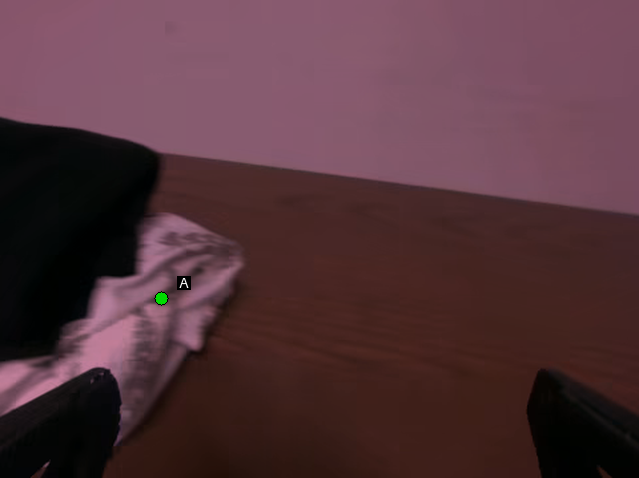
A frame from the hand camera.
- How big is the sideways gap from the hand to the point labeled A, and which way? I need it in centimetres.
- Left: 9.1 centimeters
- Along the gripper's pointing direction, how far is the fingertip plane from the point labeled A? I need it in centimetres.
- 14.2 centimeters
